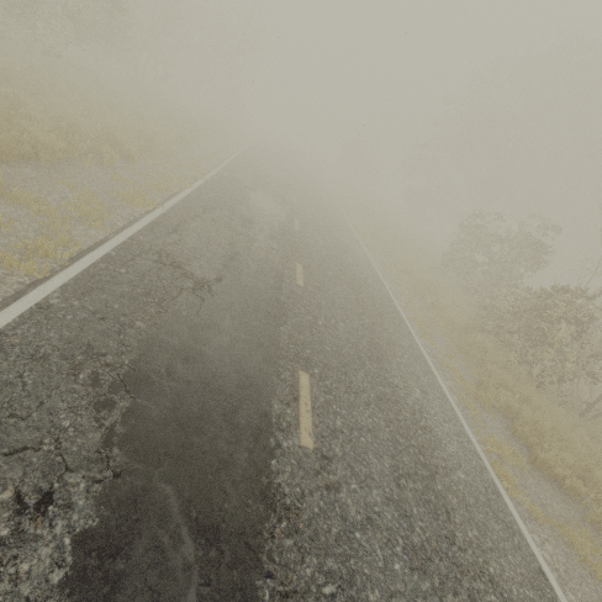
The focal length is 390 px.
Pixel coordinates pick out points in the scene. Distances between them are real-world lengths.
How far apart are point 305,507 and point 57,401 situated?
256 centimetres

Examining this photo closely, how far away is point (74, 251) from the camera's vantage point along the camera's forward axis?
238 inches

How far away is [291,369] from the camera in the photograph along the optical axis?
19.5ft

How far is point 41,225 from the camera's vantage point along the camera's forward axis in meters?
6.25

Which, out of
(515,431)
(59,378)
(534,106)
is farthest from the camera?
(534,106)

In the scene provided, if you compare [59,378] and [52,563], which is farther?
[59,378]

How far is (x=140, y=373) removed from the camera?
432 centimetres

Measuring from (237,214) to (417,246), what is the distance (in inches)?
748

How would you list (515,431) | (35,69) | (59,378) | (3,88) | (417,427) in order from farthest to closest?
(35,69) > (3,88) > (515,431) > (417,427) > (59,378)

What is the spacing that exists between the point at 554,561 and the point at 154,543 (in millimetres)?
5807

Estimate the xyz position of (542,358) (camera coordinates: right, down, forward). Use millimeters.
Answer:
(6891, 1644, 11705)

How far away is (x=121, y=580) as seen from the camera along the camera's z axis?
2627mm

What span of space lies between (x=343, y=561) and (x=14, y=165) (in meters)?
8.80

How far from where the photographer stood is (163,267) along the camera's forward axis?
6706mm

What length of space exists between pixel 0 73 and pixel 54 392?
12.9m

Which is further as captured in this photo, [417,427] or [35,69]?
[35,69]

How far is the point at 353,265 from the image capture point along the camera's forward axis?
13.7 metres

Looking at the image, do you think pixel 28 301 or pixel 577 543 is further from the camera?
pixel 577 543

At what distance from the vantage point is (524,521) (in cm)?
625

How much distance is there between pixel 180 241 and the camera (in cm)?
802

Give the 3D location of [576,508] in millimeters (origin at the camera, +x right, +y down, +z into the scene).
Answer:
(5051, 3823, 7560)

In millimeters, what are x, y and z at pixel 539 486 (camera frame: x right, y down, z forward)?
(4382, 3424, 7543)
